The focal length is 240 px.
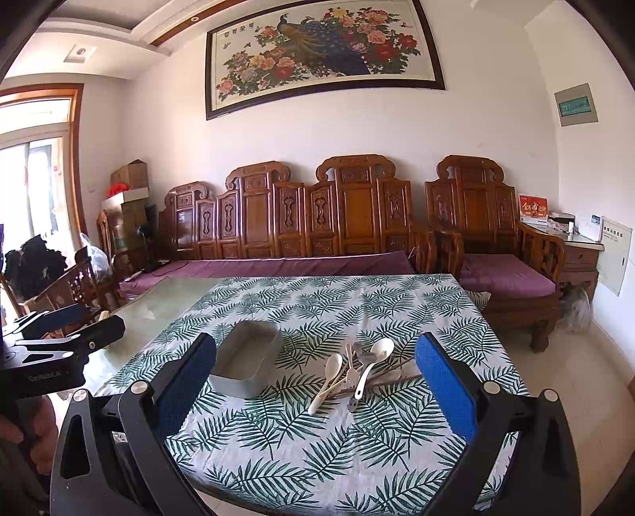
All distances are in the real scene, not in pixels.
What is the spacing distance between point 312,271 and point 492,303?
93.2cm

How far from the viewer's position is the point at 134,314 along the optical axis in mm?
767

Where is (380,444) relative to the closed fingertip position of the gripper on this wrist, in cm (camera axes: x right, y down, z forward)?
(9.9, 23.9, 17.1)

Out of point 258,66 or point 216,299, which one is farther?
point 258,66

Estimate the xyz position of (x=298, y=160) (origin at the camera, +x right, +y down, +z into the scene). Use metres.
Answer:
(-0.124, -0.743, 1.578)

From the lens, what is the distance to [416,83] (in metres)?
1.20

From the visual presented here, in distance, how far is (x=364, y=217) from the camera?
151.3cm

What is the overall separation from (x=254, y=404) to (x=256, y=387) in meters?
0.04

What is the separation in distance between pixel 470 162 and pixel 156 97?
279.4cm

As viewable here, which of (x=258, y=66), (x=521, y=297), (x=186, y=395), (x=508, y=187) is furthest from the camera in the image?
(x=258, y=66)

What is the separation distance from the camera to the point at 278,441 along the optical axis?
0.32 meters

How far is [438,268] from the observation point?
98.5 centimetres

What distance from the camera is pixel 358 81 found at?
1281 mm

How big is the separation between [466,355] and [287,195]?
145.5 cm

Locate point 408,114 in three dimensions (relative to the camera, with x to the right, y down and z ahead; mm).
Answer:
(612, -1014, 1307)

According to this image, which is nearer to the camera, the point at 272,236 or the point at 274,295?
the point at 274,295

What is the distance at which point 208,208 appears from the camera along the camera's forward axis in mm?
1771

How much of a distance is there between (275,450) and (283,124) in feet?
5.84

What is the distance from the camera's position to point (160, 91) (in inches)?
60.83

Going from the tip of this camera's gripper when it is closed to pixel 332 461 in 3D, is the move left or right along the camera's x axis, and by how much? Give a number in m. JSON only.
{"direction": "right", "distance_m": 0.024}

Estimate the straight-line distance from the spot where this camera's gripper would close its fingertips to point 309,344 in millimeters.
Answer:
468

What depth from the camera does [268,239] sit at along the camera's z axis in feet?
5.50

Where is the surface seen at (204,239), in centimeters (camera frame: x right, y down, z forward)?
(-88.7, -22.4, 180.4)

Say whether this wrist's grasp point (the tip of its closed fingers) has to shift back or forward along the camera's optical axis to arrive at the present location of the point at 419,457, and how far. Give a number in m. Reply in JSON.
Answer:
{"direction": "forward", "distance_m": 0.131}

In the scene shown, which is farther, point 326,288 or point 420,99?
point 420,99

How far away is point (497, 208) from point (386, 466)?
1655 mm

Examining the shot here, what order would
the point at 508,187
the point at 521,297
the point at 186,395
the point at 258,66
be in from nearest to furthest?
the point at 186,395, the point at 521,297, the point at 508,187, the point at 258,66
